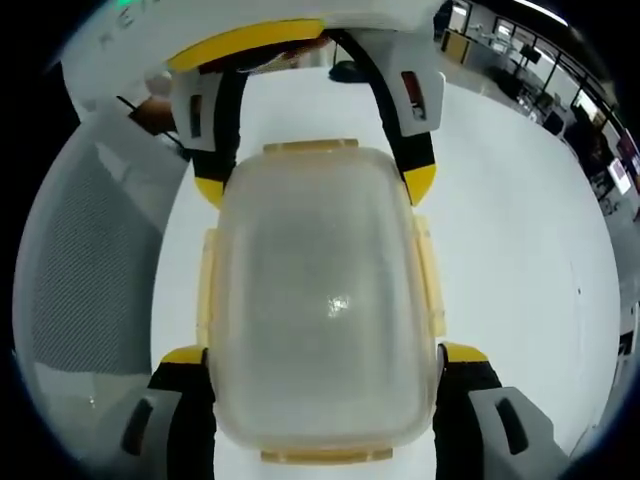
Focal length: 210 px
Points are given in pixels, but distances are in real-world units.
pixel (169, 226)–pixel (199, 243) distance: 6 centimeters
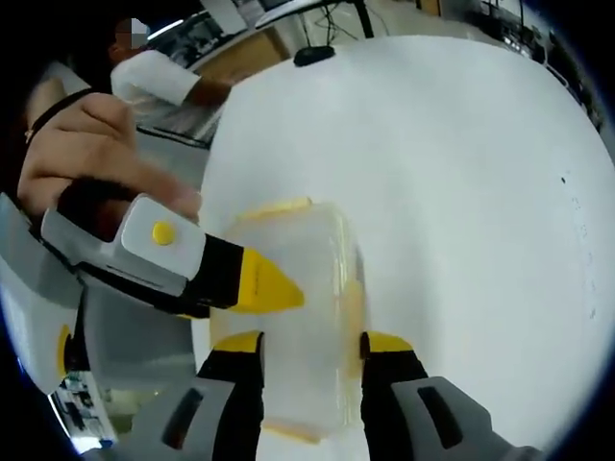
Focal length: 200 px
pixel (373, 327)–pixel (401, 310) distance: 3 centimeters
